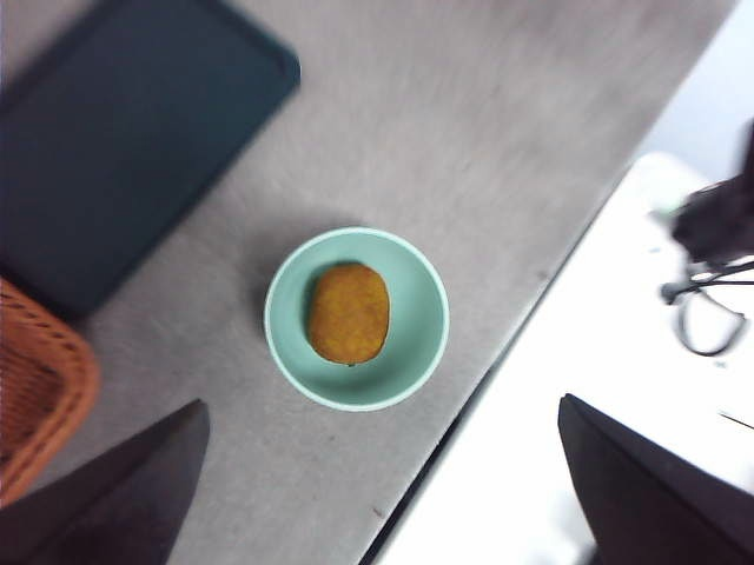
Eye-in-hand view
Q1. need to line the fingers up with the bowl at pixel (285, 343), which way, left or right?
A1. Left.

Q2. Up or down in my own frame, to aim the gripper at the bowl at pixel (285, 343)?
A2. Down.

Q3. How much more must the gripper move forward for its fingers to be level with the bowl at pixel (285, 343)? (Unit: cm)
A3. About 22.5 cm.

